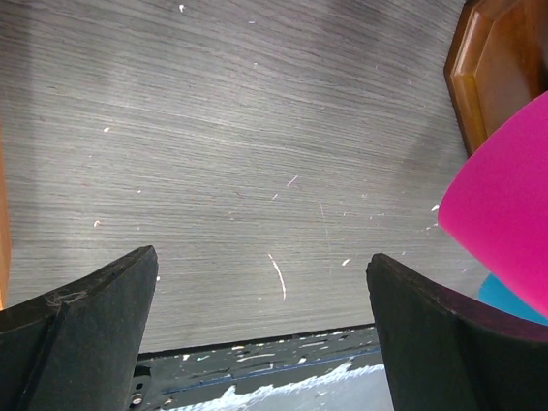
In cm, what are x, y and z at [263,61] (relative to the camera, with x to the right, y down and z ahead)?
(-0.6, -8.0, 21.3)

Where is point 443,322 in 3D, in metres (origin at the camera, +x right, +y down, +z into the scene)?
(0.039, 0.027, 0.086)

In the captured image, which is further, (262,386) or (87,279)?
(262,386)

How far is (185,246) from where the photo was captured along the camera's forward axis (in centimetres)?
27.8

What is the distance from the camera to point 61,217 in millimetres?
221

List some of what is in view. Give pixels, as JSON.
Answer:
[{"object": "pink glass", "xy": [518, 239]}]

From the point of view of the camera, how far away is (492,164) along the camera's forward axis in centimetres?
15.0

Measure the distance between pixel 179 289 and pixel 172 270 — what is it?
24mm

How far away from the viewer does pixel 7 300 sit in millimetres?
243

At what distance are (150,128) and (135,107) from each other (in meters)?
0.01

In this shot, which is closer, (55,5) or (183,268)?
(55,5)

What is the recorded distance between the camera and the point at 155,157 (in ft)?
0.73

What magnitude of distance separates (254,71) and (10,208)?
0.16 m

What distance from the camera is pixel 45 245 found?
0.752 feet

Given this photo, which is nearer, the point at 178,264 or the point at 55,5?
the point at 55,5

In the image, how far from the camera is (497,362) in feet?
0.22

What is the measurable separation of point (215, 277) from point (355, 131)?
16.1 cm

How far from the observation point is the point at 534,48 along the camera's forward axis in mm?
270
